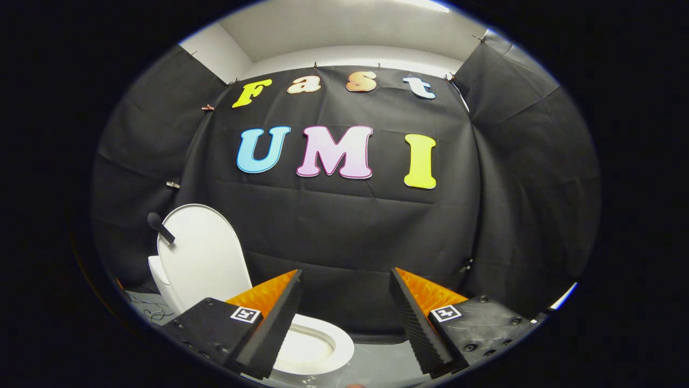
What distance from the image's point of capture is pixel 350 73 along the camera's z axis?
3.082 ft

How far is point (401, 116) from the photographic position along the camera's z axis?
33.61 inches

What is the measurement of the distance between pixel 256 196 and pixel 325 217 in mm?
381

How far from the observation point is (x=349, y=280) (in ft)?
2.359

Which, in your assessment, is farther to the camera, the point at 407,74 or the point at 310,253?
the point at 407,74

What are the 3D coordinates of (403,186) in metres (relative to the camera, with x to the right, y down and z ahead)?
(0.252, -0.079, 0.787)

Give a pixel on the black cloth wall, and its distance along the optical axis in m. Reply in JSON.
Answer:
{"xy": [344, 226], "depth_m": 0.763}

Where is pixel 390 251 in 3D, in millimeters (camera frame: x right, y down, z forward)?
(184, 255, 739)

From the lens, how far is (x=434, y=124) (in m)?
0.841

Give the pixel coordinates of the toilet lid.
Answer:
(204, 253)

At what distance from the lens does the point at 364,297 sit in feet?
2.300

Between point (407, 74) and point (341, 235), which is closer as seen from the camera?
point (341, 235)

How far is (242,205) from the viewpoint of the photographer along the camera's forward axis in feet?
2.623

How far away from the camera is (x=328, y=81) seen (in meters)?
0.932

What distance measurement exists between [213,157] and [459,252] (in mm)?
1570

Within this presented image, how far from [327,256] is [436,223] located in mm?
532

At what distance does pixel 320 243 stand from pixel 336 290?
0.872 feet

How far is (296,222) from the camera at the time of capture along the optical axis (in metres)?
0.773
